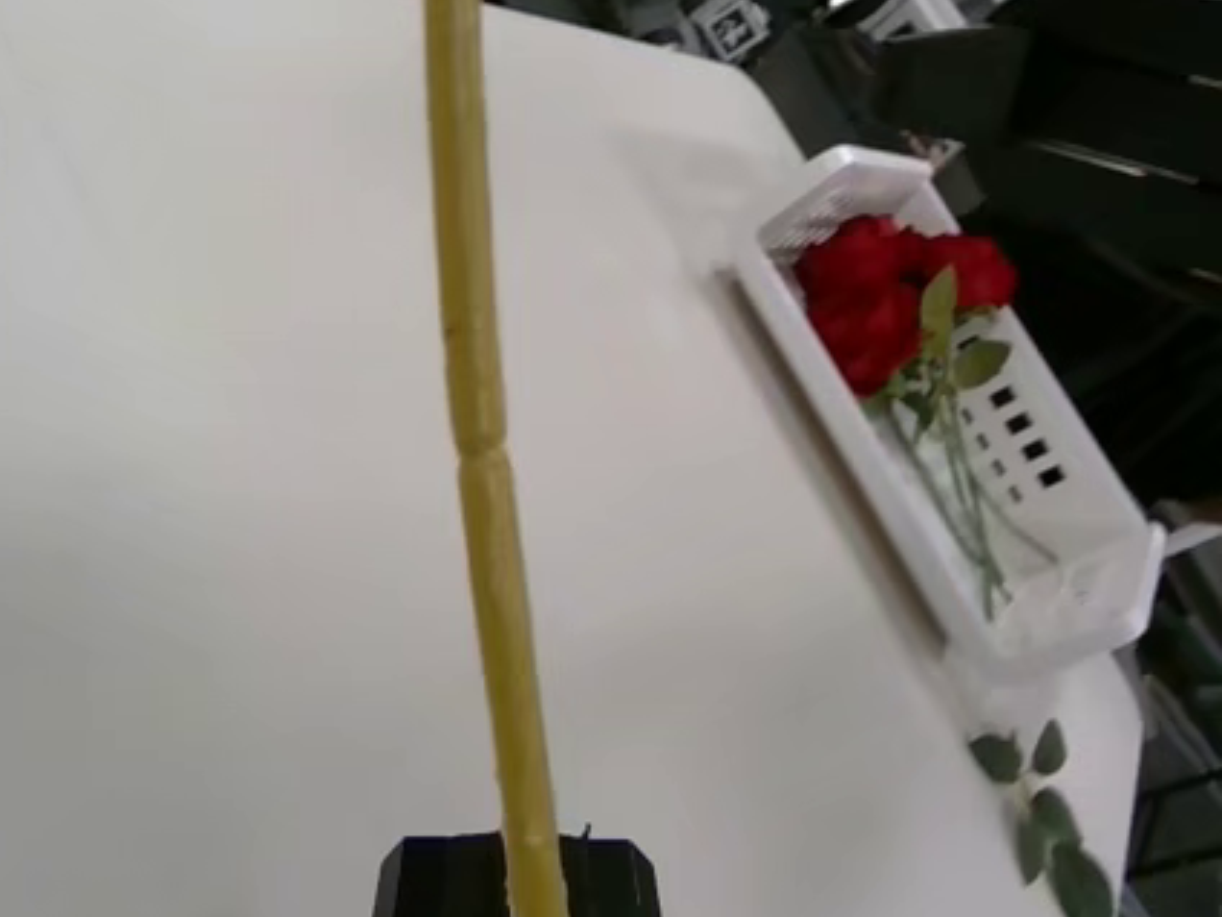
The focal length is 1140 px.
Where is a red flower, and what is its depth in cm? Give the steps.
Position in the image: (868, 341)
Edges: (862, 296), (879, 387)
Size in the image = √((879 - 862)² + (387 - 296)²) = 93 px
True size ≈ 6.7 cm
Depth = focal length · true size / size in the image = 1140 · 6.7 / 93 = 82.1 cm
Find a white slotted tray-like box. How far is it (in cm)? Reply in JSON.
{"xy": [1105, 572], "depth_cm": 83.1}
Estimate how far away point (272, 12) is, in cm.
56.7
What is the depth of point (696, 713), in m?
0.512
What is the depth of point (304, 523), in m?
0.401
